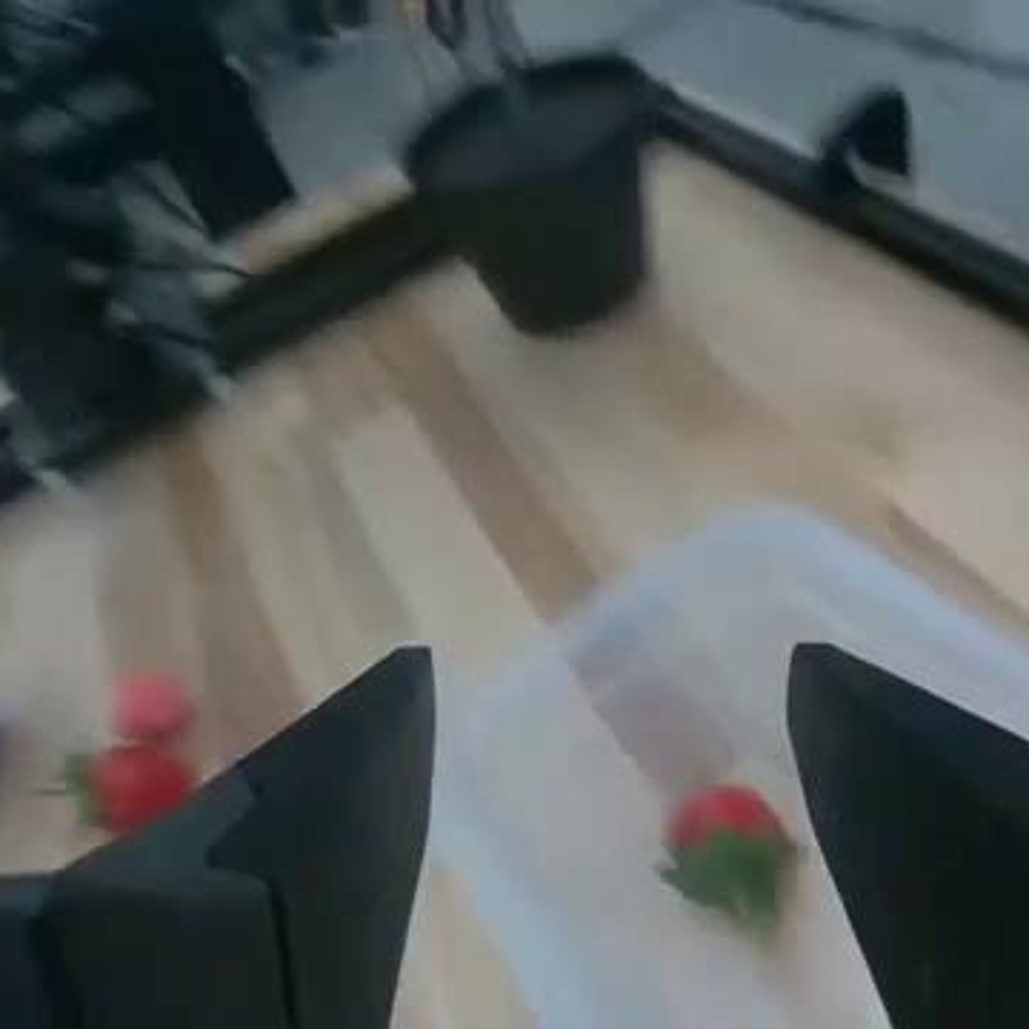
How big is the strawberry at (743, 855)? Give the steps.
Actual size ≈ 3.4 cm
Endpoints: (670, 818), (787, 877)
Size in the image = √((787 − 670)² + (877 − 818)²) = 131 px
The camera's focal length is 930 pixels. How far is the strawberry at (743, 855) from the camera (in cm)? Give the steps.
Distance from the camera = focal length × actual size / size in the image = 930 × 3.4 / 131 = 24.1 cm
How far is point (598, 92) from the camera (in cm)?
43.9
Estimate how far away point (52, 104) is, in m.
0.80
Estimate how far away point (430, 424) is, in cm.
46.0
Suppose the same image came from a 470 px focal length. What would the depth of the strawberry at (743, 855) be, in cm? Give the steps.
Distance from the camera = focal length × actual size / size in the image = 470 × 3.4 / 131 = 12.2 cm
